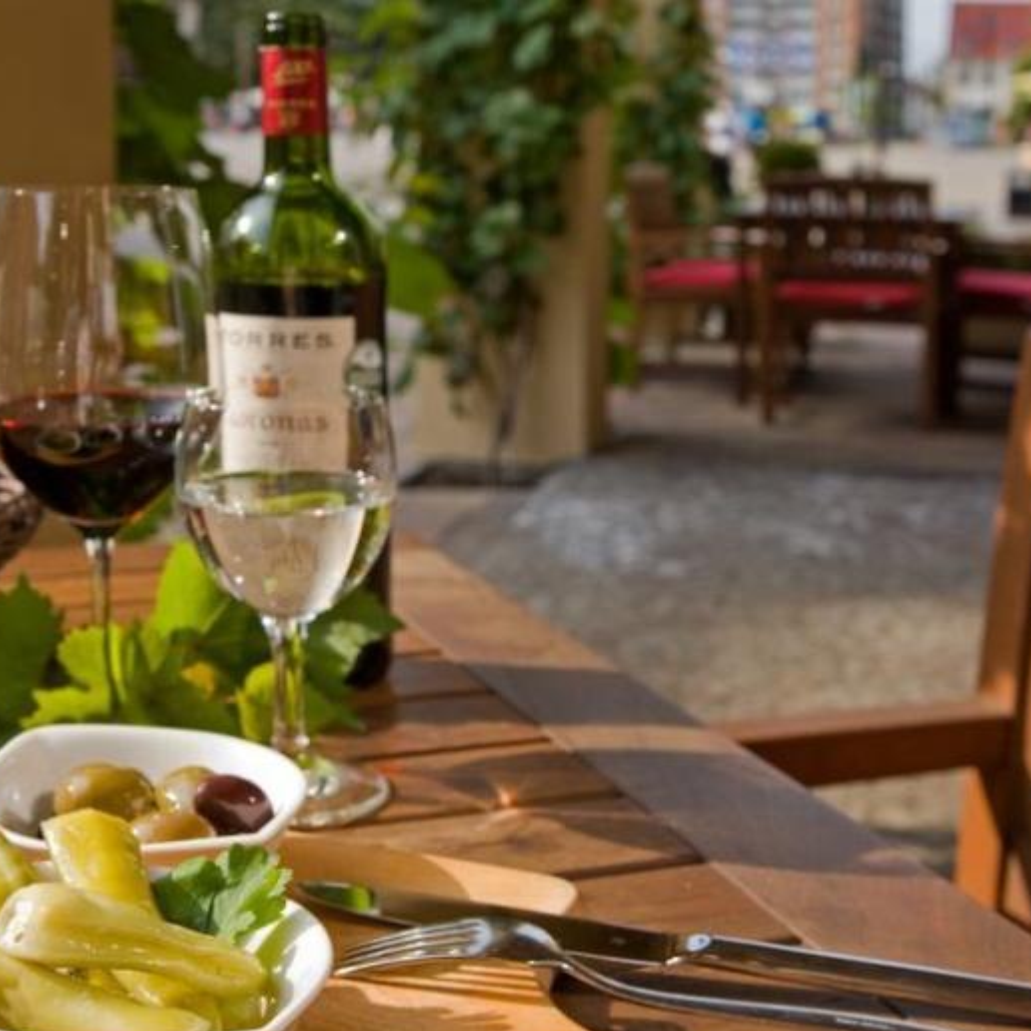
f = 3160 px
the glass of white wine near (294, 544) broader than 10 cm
no
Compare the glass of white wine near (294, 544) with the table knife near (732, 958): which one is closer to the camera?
the table knife
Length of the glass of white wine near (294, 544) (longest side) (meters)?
~0.138 m
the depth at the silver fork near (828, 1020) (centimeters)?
~83.4 cm
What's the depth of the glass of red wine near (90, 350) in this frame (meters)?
~1.054 m
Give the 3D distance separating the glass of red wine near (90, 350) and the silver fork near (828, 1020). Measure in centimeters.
~36.6 cm
